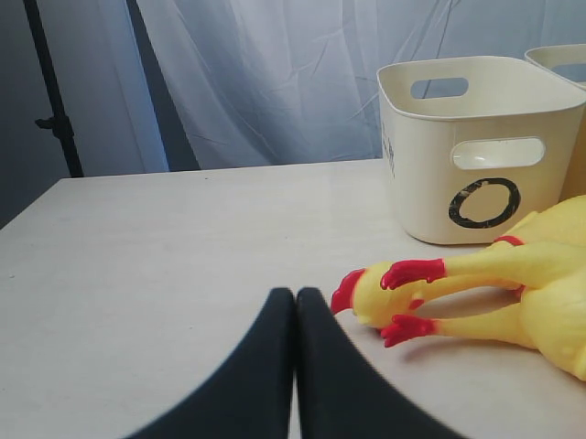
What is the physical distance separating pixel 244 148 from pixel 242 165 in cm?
4.9

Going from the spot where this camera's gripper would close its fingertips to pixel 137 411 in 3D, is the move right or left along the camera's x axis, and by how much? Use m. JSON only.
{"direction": "left", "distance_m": 0.114}

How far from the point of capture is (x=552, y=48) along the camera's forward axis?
61.8 centimetres

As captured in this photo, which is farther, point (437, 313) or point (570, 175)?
point (570, 175)

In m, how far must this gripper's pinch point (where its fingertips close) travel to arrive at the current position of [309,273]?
0.341

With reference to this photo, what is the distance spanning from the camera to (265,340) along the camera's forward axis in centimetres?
8.8

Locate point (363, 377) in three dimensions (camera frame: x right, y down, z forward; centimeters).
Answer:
(1.2, 3.0, 7.6)

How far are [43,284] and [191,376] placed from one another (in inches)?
8.97

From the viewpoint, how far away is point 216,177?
688mm

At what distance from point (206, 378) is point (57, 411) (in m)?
0.110

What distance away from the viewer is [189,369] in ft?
1.187

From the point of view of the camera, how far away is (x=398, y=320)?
1.076 ft

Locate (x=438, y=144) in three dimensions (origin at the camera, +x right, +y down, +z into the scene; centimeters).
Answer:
(13.4, -5.0, 41.5)

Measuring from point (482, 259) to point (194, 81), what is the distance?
731 millimetres

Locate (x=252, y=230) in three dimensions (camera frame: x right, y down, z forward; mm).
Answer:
(-48, 37, 543)

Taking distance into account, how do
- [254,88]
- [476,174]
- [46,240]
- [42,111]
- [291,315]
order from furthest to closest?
[42,111]
[254,88]
[46,240]
[476,174]
[291,315]

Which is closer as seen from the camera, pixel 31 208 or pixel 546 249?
pixel 546 249

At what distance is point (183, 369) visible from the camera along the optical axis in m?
0.362

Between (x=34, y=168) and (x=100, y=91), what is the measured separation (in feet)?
0.962

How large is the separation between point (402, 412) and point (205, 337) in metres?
0.349

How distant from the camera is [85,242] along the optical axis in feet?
1.806

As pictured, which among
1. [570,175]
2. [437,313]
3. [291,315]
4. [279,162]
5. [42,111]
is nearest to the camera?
[291,315]

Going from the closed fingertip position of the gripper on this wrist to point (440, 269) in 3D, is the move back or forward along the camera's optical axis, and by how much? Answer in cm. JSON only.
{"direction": "forward", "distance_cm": 19.8}

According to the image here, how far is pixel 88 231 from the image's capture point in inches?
22.56

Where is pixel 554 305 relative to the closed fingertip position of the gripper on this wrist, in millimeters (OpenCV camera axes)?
(174, 39, 186)

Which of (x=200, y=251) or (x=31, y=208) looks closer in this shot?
(x=200, y=251)

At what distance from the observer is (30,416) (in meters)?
0.335
